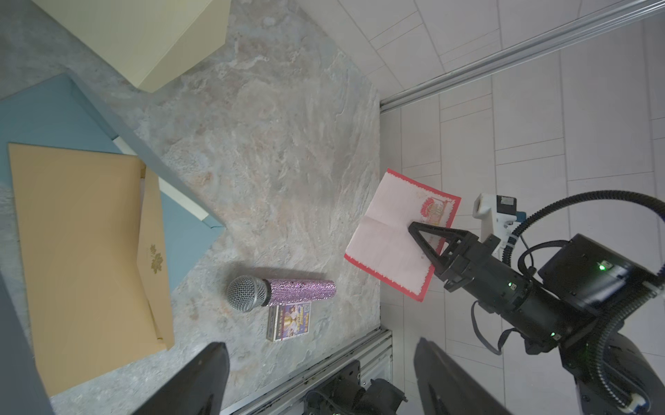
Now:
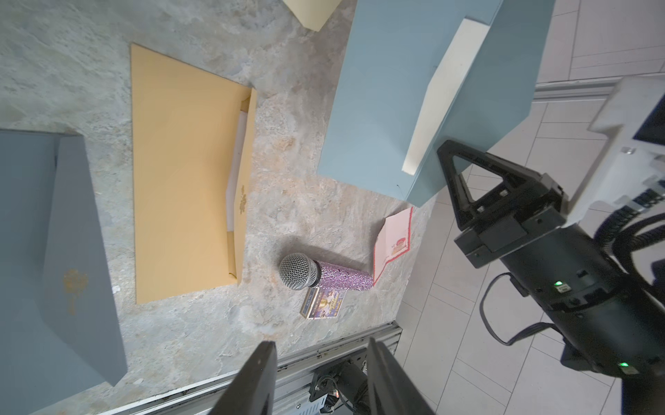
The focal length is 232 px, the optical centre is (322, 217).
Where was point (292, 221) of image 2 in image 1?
[230, 248]
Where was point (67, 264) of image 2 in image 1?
out of view
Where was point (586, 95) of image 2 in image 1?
[461, 81]
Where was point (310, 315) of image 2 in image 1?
[276, 337]
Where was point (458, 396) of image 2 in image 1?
hidden
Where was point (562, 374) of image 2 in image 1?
hidden
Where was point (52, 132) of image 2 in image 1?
out of view
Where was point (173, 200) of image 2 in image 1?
[91, 252]
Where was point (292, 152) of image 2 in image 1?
[212, 185]
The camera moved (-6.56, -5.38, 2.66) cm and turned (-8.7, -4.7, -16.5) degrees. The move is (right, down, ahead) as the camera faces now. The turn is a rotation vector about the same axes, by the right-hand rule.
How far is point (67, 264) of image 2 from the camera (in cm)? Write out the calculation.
Same point in image 1: out of view, so can't triangulate
Estimated depth: about 18.6 cm
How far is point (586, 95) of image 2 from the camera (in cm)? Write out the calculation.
Same point in image 1: (461, 81)
Lens distortion: small, but non-square pixels can throw off triangulation
Estimated depth: about 53.6 cm
